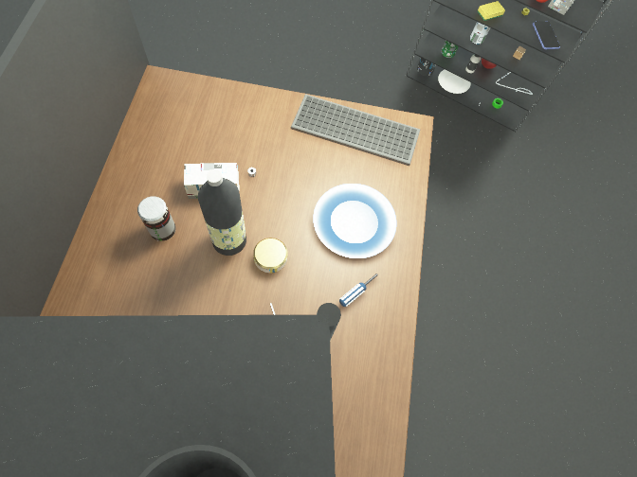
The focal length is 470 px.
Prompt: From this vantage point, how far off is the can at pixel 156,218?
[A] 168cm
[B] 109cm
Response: [B] 109cm

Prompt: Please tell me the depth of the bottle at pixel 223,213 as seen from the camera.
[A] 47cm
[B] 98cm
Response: [B] 98cm

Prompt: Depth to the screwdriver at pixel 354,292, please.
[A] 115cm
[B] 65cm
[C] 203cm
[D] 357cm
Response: [A] 115cm

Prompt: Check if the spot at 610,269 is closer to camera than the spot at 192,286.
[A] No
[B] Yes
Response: [A] No

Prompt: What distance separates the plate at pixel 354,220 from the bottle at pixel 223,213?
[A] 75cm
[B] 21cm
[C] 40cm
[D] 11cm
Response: [C] 40cm

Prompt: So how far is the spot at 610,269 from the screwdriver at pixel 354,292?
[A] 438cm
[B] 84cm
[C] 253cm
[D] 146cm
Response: [D] 146cm

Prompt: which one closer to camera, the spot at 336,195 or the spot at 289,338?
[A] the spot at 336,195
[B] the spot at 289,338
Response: [B] the spot at 289,338

